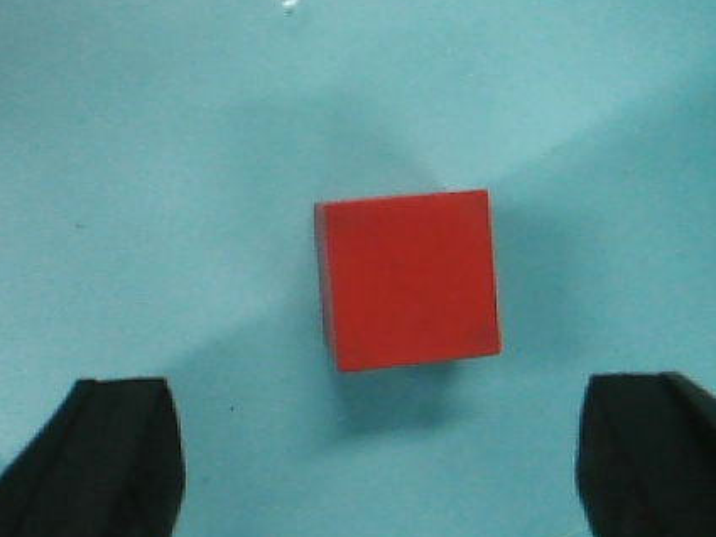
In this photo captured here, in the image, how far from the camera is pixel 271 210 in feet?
0.696

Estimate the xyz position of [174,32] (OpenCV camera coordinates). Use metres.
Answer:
(-0.046, -0.059, 0.206)

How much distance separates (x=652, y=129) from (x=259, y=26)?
0.110 metres

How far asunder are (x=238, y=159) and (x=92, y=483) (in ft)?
0.415

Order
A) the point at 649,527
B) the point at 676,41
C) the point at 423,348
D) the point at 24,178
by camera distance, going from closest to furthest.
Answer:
the point at 649,527 → the point at 423,348 → the point at 24,178 → the point at 676,41

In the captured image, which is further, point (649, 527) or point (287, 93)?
point (287, 93)

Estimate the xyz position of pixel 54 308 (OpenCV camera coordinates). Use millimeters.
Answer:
(-73, 9, 205)

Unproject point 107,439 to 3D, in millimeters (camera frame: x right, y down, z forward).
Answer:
(-30, 20, 102)

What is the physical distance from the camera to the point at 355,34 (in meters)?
0.213

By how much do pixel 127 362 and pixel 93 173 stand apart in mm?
47

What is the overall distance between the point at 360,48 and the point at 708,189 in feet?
0.339

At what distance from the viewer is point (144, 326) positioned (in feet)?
0.686

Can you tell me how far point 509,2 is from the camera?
0.218 m

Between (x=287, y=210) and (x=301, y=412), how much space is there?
0.051 m

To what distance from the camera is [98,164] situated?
20.5 centimetres

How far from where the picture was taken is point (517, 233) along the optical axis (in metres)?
0.222

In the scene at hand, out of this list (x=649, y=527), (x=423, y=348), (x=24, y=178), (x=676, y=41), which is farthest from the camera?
(x=676, y=41)

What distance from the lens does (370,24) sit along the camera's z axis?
0.213 m

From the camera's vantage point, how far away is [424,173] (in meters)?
0.217

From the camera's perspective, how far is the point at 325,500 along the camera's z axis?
21.5 cm

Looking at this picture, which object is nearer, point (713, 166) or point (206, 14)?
point (206, 14)

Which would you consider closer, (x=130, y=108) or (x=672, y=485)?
(x=672, y=485)

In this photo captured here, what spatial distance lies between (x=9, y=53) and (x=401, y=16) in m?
0.097
